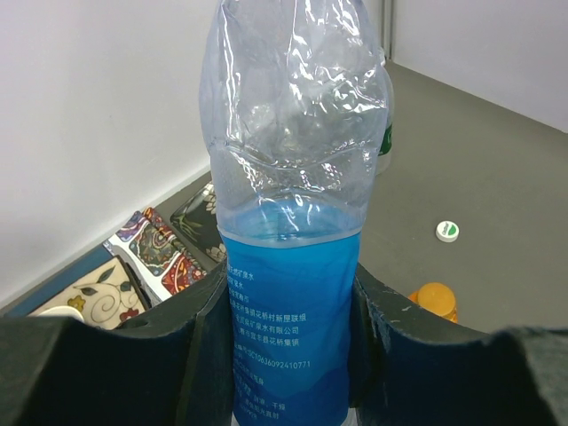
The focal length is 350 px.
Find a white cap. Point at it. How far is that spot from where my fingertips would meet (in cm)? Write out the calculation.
Where the fingertips would meet: at (290, 258), depth ~ 14.9 cm
White cap: at (446, 231), depth ~ 53.2 cm
Forward = object depth - fingertip depth = 53.2 - 14.9 = 38.3 cm
Right of the fingertips ~ 24.3 cm
Down from the fingertips ~ 0.8 cm
Total distance = sqrt(forward**2 + right**2 + down**2) = sqrt(38.3**2 + 24.3**2 + 0.8**2) = 45.4 cm
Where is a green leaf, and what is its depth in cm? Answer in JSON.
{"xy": [107, 272], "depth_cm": 60.2}
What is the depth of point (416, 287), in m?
0.499
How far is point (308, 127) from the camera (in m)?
0.102
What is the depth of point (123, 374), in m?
0.049
